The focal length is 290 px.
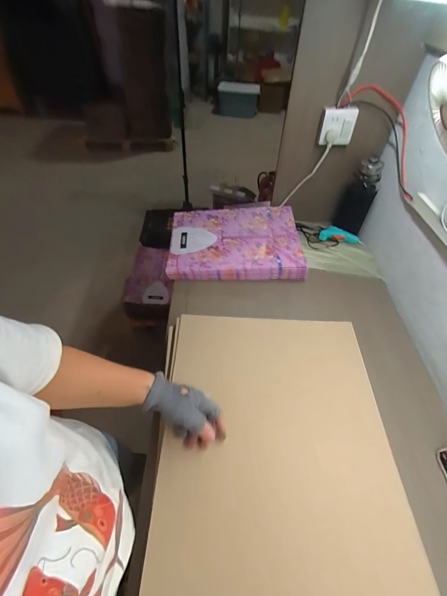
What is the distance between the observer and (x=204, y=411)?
1.507 ft

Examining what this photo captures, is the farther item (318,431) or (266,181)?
(266,181)

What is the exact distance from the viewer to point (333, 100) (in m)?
0.74

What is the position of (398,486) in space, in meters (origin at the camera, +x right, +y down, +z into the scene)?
(0.307, 0.331, 0.501)

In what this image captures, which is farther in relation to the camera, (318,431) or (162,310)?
(162,310)

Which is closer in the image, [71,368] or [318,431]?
[71,368]

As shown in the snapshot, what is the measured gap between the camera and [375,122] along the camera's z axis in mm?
755

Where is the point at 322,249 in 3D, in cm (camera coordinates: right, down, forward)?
(30.8, -15.2, 89.2)

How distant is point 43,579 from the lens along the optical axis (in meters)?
0.22

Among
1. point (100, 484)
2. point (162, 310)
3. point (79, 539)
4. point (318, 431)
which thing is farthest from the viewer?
point (162, 310)

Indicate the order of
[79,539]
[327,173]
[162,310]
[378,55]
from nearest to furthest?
1. [79,539]
2. [378,55]
3. [327,173]
4. [162,310]

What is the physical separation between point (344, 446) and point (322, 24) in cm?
90.4

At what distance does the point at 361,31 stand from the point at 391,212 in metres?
0.43

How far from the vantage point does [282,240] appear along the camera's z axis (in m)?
0.87

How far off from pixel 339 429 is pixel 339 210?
25.88 inches

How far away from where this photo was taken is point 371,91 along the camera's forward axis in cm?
72.0

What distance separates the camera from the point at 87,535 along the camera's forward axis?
27.7 centimetres

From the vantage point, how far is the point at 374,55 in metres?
0.64

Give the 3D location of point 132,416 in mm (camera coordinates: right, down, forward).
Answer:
(-244, 317, 767)

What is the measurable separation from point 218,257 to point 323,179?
1.357ft

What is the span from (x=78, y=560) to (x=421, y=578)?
49.3 cm

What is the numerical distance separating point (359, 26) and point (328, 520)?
101.0cm

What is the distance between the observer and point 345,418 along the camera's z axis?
0.57m
